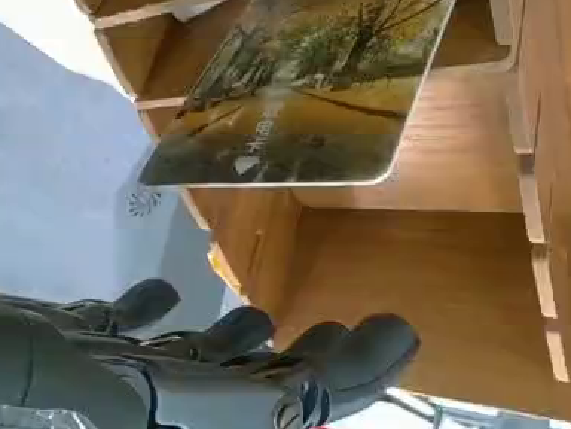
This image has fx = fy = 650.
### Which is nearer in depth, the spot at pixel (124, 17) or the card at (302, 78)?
The card at (302, 78)

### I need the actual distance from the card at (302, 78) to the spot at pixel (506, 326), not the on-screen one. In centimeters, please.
11.8 centimeters

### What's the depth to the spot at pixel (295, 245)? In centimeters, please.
24.9 centimeters

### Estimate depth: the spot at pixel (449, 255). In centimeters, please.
22.0 centimeters

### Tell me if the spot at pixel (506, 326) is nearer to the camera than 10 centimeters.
No

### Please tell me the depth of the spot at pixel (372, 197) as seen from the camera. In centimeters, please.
23.5 centimeters

